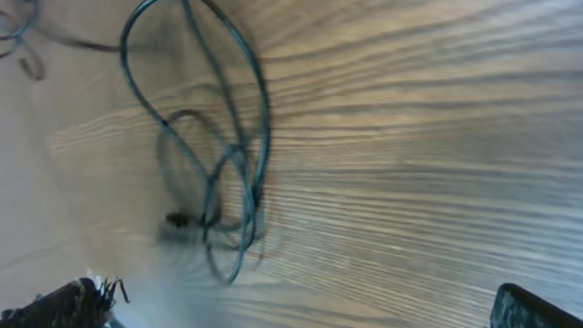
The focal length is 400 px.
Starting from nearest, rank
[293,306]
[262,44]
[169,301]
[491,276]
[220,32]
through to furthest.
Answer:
[491,276] → [262,44] → [220,32] → [293,306] → [169,301]

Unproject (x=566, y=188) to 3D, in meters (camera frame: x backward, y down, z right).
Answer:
(-0.139, 0.009, 0.100)

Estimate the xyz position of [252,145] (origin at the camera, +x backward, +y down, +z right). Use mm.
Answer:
(-274, -13, -27)

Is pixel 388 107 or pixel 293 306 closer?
pixel 388 107

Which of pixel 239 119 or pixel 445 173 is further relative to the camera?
pixel 239 119

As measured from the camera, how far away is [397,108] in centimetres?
17.9

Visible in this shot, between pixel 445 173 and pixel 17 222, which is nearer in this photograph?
pixel 445 173

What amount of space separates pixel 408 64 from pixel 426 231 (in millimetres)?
80

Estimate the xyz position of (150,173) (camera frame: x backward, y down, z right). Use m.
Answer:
(-0.436, 0.010, -0.155)

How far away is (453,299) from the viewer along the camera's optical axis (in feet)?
0.630

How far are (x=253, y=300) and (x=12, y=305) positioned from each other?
0.708 m

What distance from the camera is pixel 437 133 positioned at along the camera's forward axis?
16.8cm

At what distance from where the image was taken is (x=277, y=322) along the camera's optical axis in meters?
0.333

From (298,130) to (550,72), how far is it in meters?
0.134

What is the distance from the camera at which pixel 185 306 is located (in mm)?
499

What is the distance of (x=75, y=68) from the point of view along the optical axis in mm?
507

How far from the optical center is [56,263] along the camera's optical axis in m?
0.849

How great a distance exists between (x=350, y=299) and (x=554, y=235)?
0.443 feet

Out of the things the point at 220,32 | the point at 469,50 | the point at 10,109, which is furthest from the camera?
the point at 10,109

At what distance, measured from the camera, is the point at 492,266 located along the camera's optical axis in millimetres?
170

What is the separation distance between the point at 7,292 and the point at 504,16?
968mm

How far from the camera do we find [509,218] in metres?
0.158

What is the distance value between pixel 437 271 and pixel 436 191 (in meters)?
0.044
